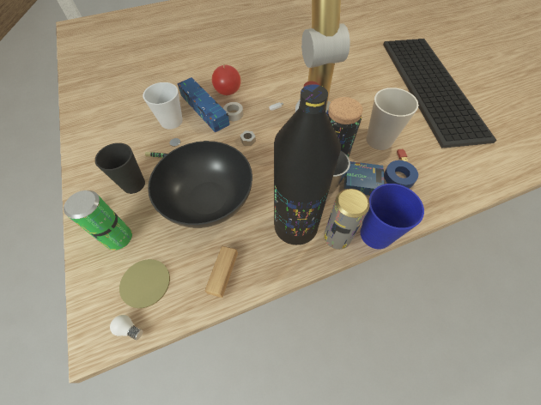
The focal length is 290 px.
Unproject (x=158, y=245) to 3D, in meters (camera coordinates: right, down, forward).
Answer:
(-0.216, 0.083, 0.558)

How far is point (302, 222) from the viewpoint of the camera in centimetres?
47.7

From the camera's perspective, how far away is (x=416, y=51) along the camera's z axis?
0.860m

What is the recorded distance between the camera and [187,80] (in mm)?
762

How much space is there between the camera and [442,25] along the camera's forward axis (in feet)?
3.166

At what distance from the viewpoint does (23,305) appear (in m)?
1.312

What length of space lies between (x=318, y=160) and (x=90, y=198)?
0.360m

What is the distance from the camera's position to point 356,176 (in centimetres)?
60.8

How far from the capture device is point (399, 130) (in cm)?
62.2

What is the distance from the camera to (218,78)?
73.4 cm

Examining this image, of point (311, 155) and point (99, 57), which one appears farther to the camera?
point (99, 57)

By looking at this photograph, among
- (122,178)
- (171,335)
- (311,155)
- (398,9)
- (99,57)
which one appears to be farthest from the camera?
(398,9)

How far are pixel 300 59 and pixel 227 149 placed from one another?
17.82 inches

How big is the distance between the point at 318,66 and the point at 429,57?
47.4 cm

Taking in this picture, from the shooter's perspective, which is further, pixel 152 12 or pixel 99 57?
pixel 152 12

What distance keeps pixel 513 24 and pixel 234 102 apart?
3.242ft

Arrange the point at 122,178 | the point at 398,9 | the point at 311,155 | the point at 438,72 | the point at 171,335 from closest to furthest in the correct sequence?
the point at 311,155 < the point at 171,335 < the point at 122,178 < the point at 438,72 < the point at 398,9

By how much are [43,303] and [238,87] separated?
1.332m

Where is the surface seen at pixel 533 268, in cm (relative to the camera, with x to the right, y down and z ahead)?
(125.4, 31.7, 136.9)

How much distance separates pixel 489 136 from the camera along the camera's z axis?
67.7 cm

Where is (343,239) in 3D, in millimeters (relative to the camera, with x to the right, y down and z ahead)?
(128, 66, 508)

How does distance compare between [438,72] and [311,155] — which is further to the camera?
[438,72]

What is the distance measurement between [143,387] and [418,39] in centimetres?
157.7
